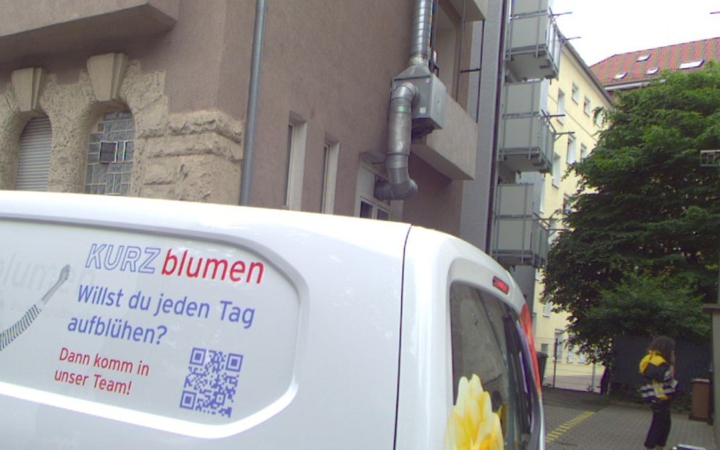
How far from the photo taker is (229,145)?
7797 mm

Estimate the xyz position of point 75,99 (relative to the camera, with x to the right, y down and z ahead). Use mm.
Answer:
(-3598, -1527, 8601)

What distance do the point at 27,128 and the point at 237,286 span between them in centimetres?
888

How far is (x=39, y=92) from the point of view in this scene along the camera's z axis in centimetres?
889

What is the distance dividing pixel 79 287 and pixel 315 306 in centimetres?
87

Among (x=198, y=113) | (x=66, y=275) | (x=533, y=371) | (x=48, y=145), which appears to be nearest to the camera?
(x=66, y=275)

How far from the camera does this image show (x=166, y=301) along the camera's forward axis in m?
1.72

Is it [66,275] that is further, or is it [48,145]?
[48,145]

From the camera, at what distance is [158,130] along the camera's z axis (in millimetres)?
7861

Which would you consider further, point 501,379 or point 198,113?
point 198,113

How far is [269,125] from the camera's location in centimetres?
854

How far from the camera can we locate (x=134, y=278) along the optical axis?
6.00ft

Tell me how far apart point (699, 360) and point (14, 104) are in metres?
17.0

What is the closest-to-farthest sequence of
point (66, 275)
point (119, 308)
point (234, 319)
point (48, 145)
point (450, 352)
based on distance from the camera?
point (450, 352)
point (234, 319)
point (119, 308)
point (66, 275)
point (48, 145)

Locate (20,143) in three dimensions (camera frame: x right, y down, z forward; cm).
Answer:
(-474, -111, 936)

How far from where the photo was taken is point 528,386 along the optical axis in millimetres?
2181

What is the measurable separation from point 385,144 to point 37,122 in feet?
17.9

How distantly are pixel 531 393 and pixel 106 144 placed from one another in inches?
292

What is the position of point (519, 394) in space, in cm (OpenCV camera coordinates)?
(46, 48, 212)

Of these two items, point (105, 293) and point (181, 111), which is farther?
point (181, 111)

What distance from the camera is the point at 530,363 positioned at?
2183 mm

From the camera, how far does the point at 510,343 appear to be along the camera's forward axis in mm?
2093

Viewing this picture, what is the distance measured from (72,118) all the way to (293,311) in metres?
7.96
